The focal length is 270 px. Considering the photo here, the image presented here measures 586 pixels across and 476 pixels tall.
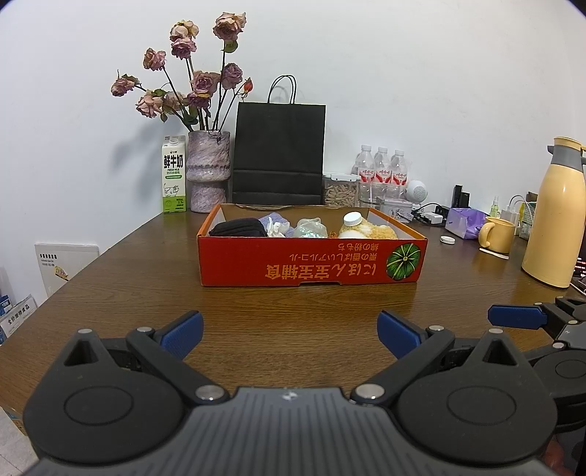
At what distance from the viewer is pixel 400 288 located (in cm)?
38.6

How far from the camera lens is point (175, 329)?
110 mm

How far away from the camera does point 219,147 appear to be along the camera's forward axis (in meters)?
0.729

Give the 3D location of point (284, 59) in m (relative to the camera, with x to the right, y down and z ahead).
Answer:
(-0.022, -0.607, 0.746)

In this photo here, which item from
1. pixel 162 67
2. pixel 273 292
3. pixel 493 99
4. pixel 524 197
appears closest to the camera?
pixel 273 292

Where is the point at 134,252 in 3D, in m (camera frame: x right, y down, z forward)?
(-0.302, 0.014, 0.467)

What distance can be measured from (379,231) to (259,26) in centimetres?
79.6

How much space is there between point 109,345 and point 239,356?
0.176m

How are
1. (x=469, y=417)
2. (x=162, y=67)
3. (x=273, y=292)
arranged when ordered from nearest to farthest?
(x=469, y=417) < (x=273, y=292) < (x=162, y=67)

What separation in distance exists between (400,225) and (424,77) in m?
0.727

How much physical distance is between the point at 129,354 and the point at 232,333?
7.96 inches

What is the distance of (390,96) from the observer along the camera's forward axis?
806mm

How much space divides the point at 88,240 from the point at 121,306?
0.856 metres

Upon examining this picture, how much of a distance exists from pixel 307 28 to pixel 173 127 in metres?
0.567

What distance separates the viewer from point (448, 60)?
0.756m

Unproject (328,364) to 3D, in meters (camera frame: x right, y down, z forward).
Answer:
(0.035, 0.111, 0.236)

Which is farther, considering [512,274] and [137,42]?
[137,42]

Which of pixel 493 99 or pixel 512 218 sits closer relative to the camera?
pixel 512 218

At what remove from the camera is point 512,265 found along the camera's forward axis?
0.496 metres

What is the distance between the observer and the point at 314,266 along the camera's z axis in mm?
366

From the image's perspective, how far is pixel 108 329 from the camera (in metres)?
0.248

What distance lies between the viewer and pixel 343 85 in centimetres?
78.9

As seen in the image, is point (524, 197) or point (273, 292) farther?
point (524, 197)
